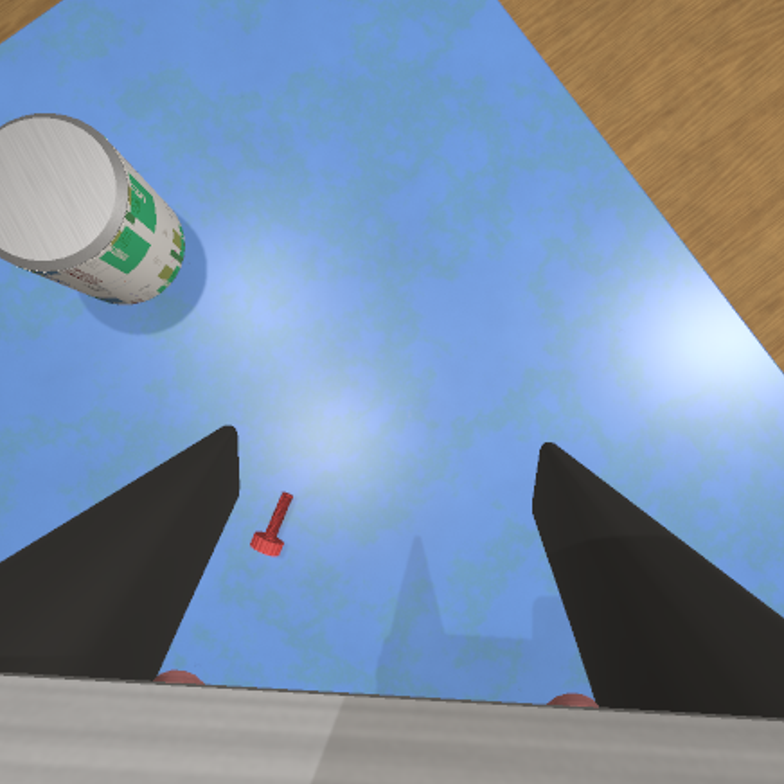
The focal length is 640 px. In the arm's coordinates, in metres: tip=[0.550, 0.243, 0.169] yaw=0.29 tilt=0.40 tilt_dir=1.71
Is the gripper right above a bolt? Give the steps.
Bolt: pixel (272, 529)
Spot straight below the gripper: (362, 424)
Offset right in the image ≈ -0.052 m
Offset up in the image ≈ -0.067 m
Image right, in the arm's axes = (cos(yaw), sin(yaw)) = (cos(0.29), sin(0.29)) = (0.958, 0.286)
Image up, in the arm's axes = (-sin(yaw), cos(yaw)) = (-0.286, 0.958)
Move = offset right · image right + offset up · image up = -0.052 · (0.958, 0.286) + (-0.067) · (-0.286, 0.958) = (-0.031, -0.079) m
New position = tip + move = (0.550, 0.243) + (-0.031, -0.079) = (0.519, 0.164) m
Length of the move = √((-0.031)² + (-0.079)²) = 0.085 m
Lined up (within 0.02 m)? 0.085 ≥ 0.02, so no
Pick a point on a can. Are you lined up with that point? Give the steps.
Can: pixel (72, 209)
Spot straight below the gripper: (362, 424)
Offset right in the image ≈ -0.140 m
Offset up in the image ≈ 0.095 m
Image right, in the arm's axes = (cos(yaw), sin(yaw)) = (cos(0.29), sin(0.29)) = (0.958, 0.286)
Image up, in the arm's axes = (-sin(yaw), cos(yaw)) = (-0.286, 0.958)
Move = offset right · image right + offset up · image up = -0.140 · (0.958, 0.286) + 0.095 · (-0.286, 0.958) = (-0.161, 0.051) m
New position = tip + move = (0.550, 0.243) + (-0.161, 0.051) = (0.389, 0.294) m
Length of the move = √((-0.161)² + 0.051²) = 0.169 m
Lined up (within 0.02 m)? 0.169 ≥ 0.02, so no
